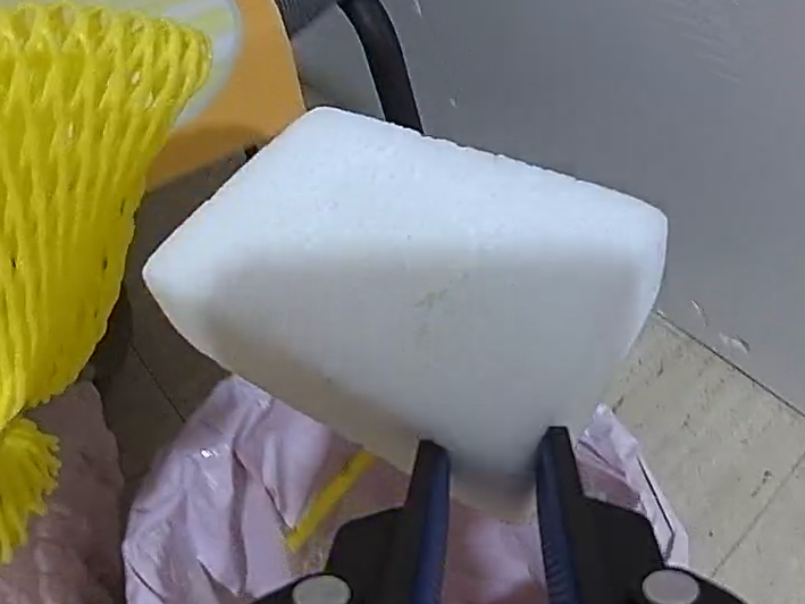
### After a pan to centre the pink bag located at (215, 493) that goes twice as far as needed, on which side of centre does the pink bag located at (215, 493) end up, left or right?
Right

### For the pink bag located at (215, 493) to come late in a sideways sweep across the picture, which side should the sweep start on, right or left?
Right

